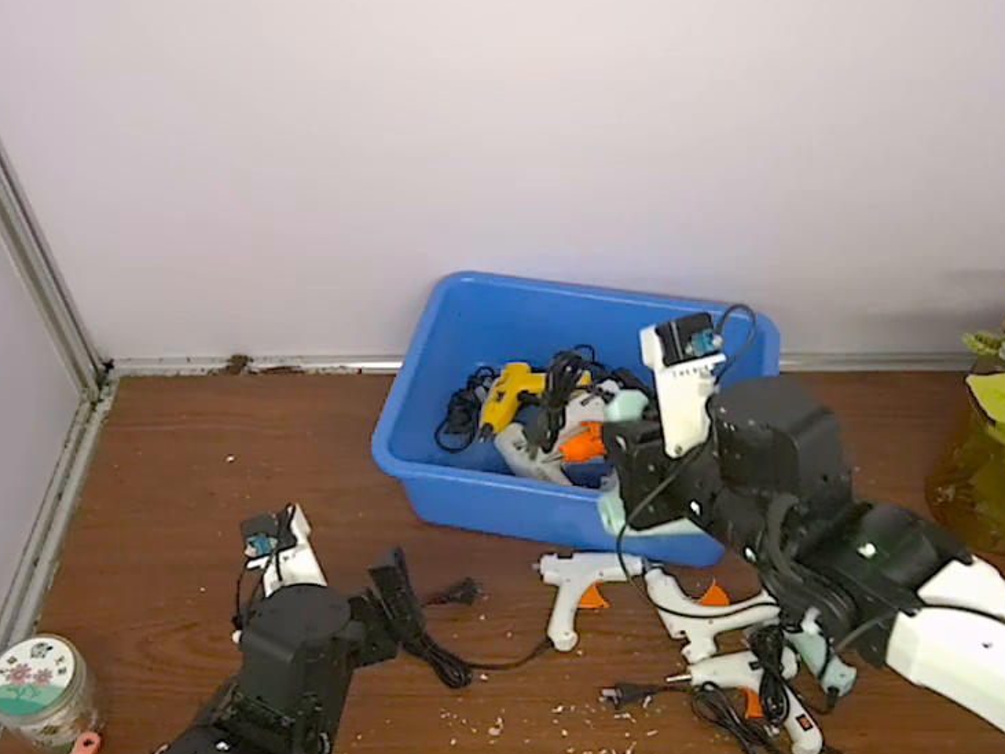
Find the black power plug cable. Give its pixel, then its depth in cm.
(393, 600), 77.0 cm
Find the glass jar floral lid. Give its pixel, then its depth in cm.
(41, 687), 88.1 cm
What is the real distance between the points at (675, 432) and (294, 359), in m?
0.740
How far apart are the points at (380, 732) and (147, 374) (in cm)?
60.0
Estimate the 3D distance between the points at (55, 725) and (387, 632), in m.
0.346
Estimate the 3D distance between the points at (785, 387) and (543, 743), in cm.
48.4
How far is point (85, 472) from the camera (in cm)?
116.9
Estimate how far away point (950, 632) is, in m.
0.510
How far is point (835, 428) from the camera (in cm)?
55.6
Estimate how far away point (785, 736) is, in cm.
92.5
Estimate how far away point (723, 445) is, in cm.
58.9
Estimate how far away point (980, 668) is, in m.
0.507
